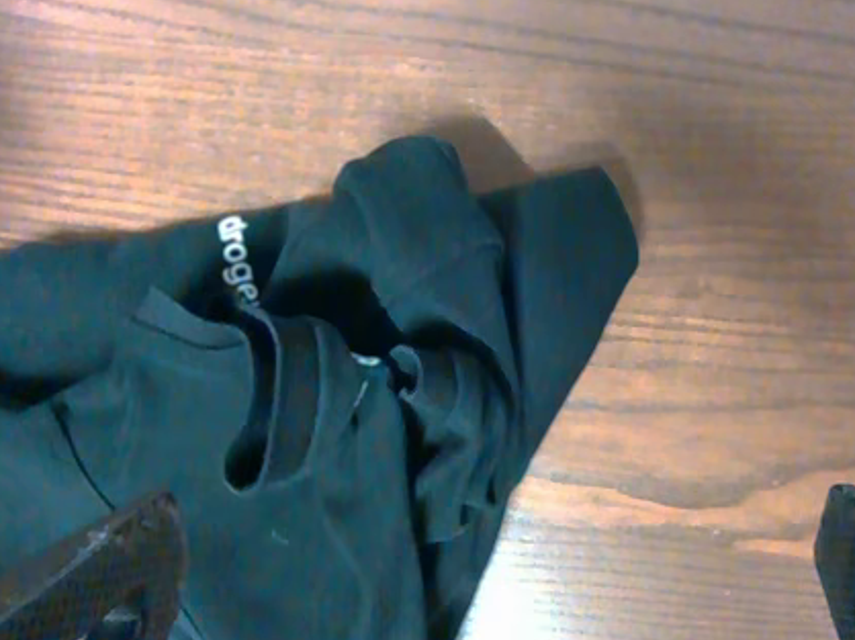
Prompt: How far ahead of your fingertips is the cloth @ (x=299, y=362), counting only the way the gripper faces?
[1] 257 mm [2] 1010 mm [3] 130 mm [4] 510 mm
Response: 3

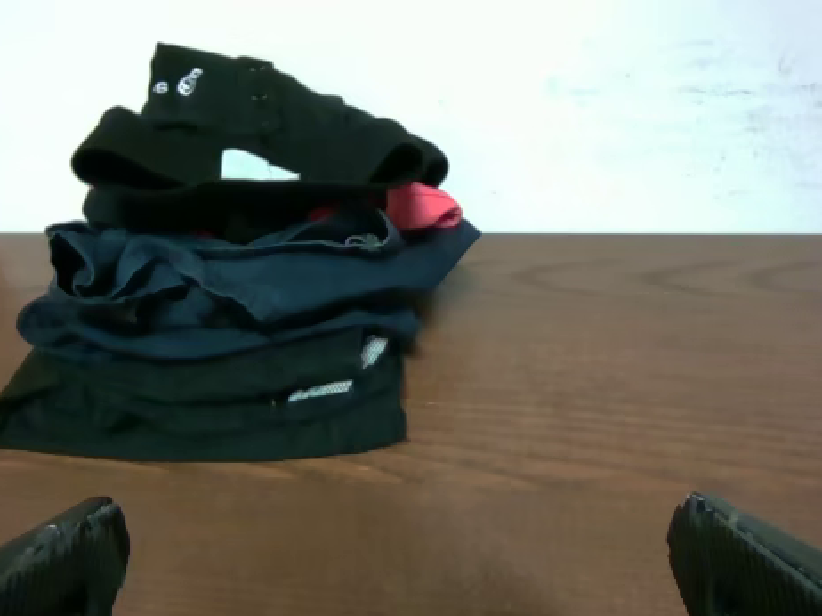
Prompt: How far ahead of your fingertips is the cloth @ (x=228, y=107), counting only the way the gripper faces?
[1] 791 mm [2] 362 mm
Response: 2

